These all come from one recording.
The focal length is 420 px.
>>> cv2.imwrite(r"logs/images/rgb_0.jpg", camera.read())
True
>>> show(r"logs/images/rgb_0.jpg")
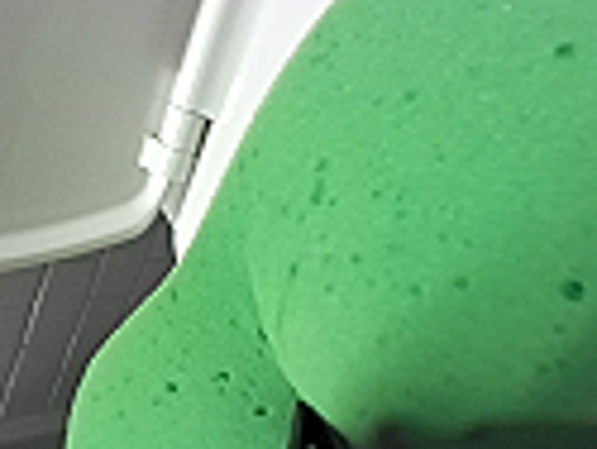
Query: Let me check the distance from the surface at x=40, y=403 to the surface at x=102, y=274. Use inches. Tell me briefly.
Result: roughly 10.6 inches
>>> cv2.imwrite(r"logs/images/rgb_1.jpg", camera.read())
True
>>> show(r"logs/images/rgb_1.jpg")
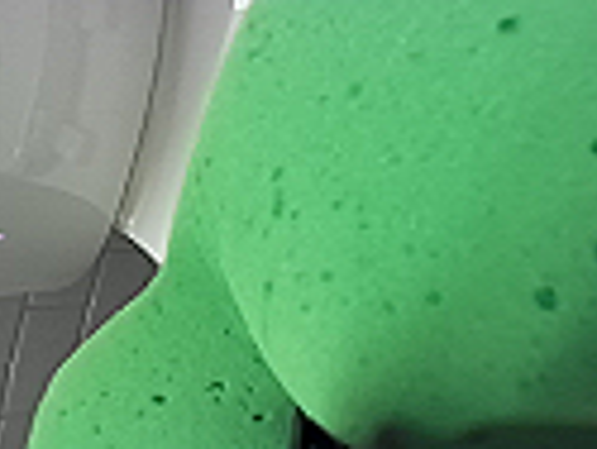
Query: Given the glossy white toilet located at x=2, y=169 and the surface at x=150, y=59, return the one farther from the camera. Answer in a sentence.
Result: The surface at x=150, y=59 is farther.
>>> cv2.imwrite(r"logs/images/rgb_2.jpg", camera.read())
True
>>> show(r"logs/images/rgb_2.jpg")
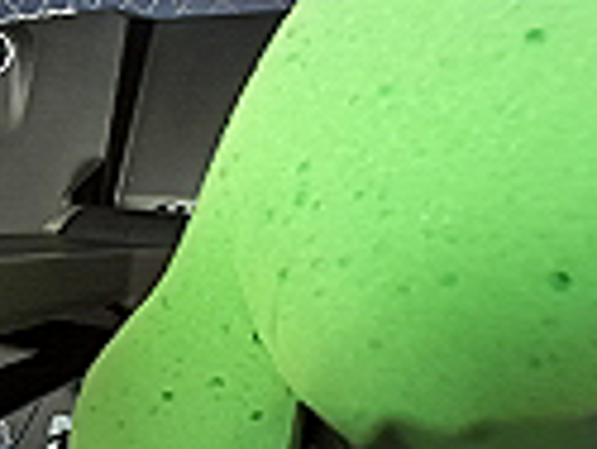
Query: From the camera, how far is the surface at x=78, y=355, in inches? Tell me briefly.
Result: 8.9 inches, roughly.
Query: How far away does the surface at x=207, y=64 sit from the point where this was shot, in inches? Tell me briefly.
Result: Depth: 19.6 inches.
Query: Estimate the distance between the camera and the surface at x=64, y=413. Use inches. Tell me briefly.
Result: 16.7 inches.
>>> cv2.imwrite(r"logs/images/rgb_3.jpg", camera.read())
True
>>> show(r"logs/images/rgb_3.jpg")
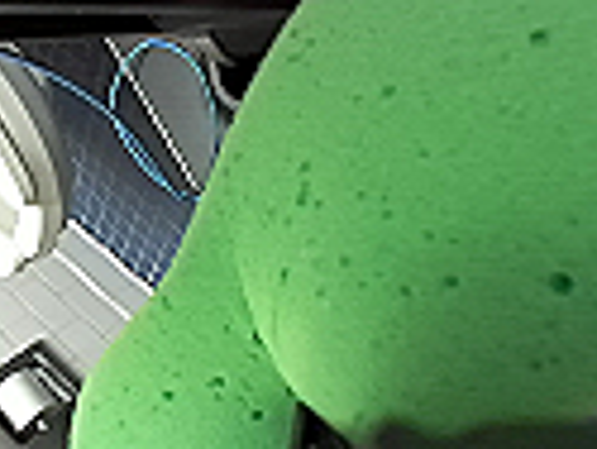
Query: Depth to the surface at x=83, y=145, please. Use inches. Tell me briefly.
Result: Approximately 40.3 inches.
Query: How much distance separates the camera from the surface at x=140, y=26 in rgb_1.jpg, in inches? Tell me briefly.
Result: Depth: 10.8 inches.
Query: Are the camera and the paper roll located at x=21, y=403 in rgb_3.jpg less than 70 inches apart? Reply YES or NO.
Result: YES
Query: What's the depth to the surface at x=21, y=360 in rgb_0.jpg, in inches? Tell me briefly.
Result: Roughly 23.9 inches.
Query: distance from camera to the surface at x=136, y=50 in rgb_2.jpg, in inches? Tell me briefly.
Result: 19.3 inches, roughly.
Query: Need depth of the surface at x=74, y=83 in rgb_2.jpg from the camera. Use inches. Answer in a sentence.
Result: I'd say 18.8 inches.
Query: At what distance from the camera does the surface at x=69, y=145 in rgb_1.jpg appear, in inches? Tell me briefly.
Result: Roughly 10.4 inches.
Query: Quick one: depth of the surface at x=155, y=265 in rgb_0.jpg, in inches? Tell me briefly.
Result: Estimated at 27.5 inches.
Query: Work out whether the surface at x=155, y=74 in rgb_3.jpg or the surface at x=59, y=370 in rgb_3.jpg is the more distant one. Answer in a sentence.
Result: That's the surface at x=59, y=370 in rgb_3.jpg.
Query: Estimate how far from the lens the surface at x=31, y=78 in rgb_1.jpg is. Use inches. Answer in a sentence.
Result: Its depth is about 9.3 inches.
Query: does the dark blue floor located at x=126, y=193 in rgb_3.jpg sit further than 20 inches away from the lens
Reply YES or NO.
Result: YES
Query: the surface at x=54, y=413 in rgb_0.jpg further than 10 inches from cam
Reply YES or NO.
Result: YES
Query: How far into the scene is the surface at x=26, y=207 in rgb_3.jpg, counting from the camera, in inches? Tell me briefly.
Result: Around 21.1 inches.
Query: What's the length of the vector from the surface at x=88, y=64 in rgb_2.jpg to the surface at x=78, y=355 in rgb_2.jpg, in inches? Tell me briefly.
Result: Around 15.3 inches, point to point.
